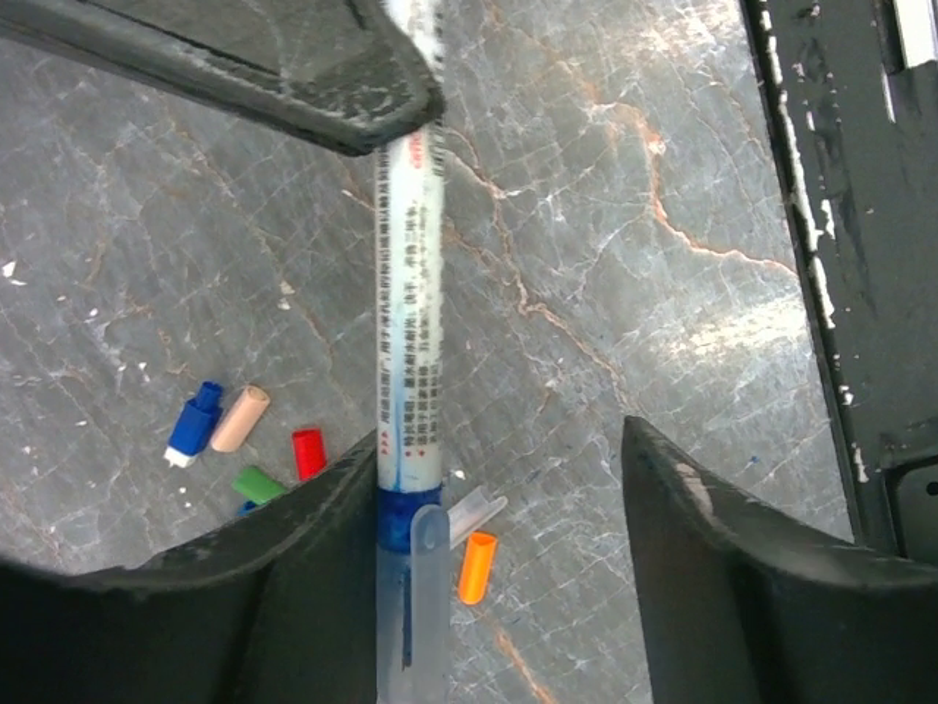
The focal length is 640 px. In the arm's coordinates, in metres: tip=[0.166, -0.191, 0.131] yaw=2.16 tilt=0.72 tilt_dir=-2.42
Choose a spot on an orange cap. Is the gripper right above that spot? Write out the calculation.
Orange cap: at (479, 543)
Spot straight below the gripper: (550, 347)
Offset right in the image ≈ -0.032 m
Offset up in the image ≈ -0.087 m
Image right, in the arm's axes = (cos(yaw), sin(yaw)) = (cos(2.16), sin(2.16)) = (-0.556, 0.831)
Image up, in the arm's axes = (-sin(yaw), cos(yaw)) = (-0.831, -0.556)
Move = offset right × image right + offset up × image up = -0.032 × (-0.556, 0.831) + (-0.087) × (-0.831, -0.556) = (0.090, 0.022) m
Goal = tip + move = (0.166, -0.191) + (0.090, 0.022) = (0.256, -0.169) m
Distance to move = √(0.090² + 0.022²) = 0.093 m
Lined up (within 0.02 m)? 0.093 ≥ 0.02, so no
